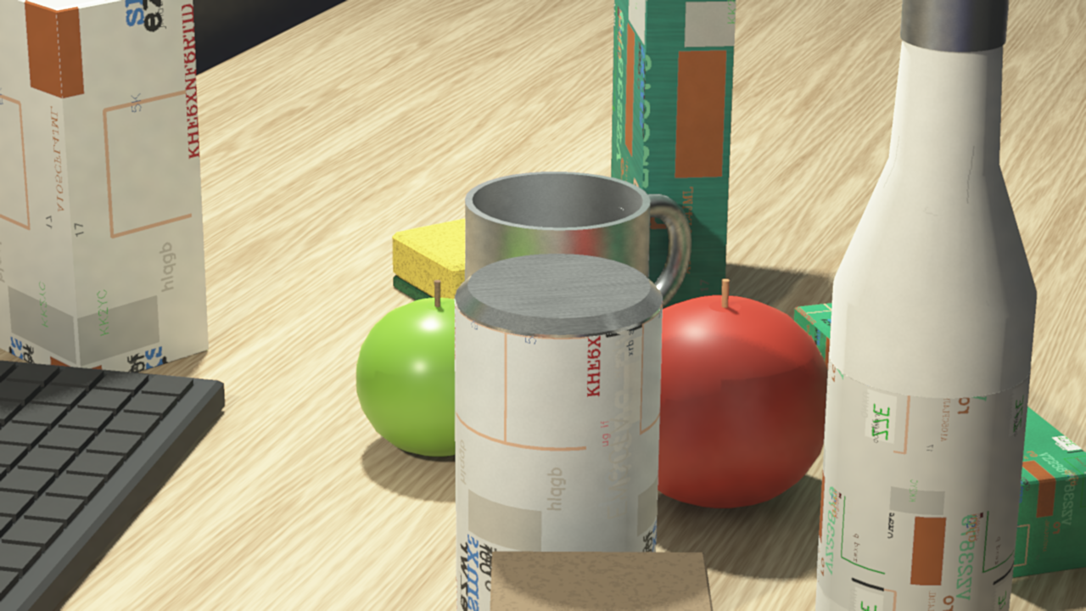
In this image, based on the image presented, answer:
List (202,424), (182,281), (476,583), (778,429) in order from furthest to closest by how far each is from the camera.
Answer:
1. (182,281)
2. (202,424)
3. (778,429)
4. (476,583)

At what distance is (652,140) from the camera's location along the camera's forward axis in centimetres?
100.6

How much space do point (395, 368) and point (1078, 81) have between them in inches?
26.88

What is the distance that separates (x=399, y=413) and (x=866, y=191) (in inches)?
16.44

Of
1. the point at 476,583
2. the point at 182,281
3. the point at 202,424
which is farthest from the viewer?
the point at 182,281

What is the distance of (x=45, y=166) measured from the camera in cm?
94.9

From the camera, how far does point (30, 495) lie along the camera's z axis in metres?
0.841

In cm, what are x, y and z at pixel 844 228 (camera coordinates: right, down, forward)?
(15.0, -3.8, 117.0)

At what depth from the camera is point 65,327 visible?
96.8 cm

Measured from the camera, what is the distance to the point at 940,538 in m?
0.697

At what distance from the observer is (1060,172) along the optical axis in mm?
1258

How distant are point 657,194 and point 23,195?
0.264 meters

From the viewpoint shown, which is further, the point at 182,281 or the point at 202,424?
the point at 182,281

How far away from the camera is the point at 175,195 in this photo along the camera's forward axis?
0.979 m

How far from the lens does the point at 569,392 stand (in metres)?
0.723

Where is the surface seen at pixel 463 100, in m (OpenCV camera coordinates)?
(-0.046, -0.120, 1.378)

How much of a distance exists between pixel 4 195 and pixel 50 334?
61 mm

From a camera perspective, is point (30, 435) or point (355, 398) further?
point (355, 398)

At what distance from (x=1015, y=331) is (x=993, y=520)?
0.060m

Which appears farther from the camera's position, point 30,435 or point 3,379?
point 3,379

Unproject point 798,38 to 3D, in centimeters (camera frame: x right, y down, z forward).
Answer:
(16.5, -17.2, 151.8)

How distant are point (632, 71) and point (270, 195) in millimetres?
259

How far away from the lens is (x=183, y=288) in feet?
3.264
